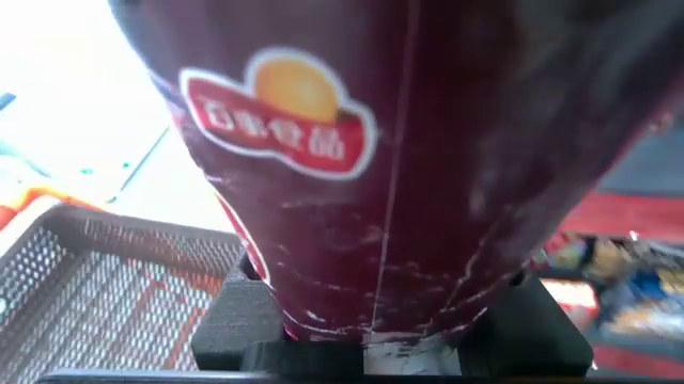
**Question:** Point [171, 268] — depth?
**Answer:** The camera is 20.1 in from point [171, 268].

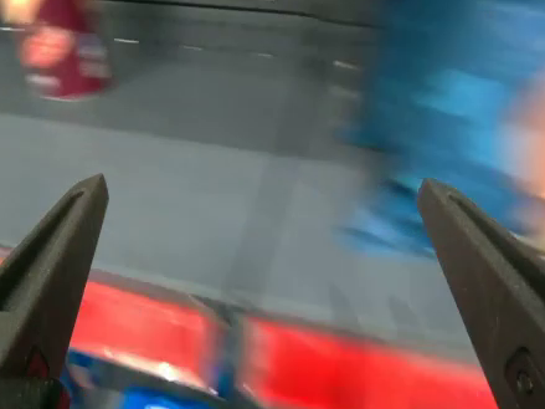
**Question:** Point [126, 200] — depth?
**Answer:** The camera is 10.6 in from point [126, 200].

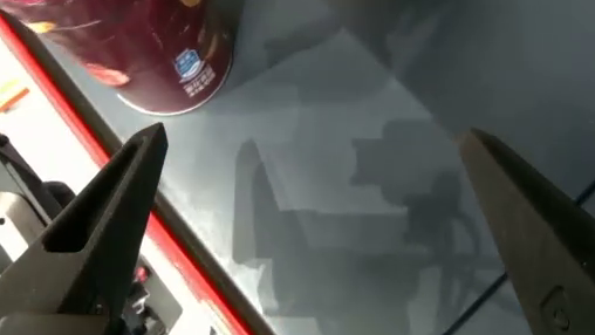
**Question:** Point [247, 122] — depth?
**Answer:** The camera is 8.2 in from point [247, 122].

